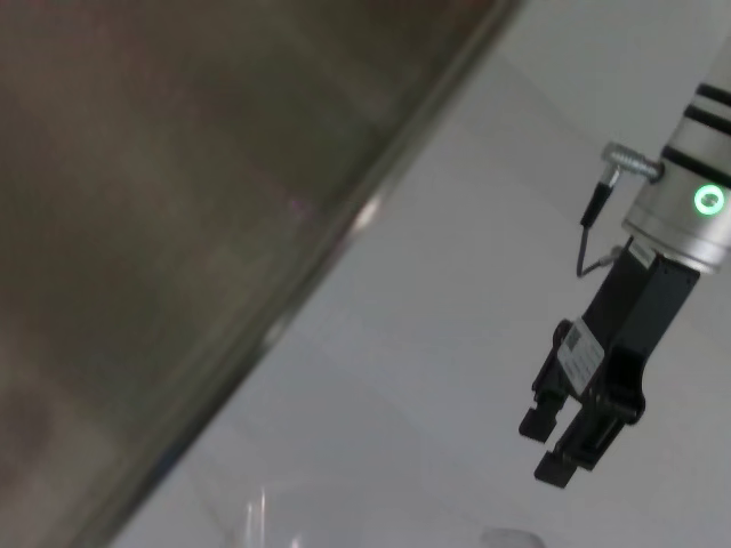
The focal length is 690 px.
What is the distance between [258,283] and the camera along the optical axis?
520 millimetres

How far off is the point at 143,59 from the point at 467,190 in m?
0.253

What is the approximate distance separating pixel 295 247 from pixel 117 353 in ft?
0.492

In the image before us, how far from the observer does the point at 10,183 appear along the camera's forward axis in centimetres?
48.3

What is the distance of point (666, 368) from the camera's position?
22.95 inches

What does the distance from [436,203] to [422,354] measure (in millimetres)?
118

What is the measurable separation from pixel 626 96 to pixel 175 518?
1.536ft

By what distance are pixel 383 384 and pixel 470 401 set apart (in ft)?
0.238

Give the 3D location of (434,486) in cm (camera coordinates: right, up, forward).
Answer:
(4.8, -16.6, 54.6)

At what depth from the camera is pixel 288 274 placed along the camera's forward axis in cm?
52.4

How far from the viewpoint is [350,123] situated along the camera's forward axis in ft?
1.693

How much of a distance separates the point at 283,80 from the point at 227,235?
0.394 feet

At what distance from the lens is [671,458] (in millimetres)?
592

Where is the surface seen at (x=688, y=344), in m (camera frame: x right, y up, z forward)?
(0.263, -0.057, 0.583)

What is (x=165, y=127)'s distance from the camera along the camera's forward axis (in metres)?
0.494

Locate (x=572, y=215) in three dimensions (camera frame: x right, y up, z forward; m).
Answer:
(0.159, 0.048, 0.552)

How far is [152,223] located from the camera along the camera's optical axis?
0.502 meters

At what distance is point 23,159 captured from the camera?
1.583 feet
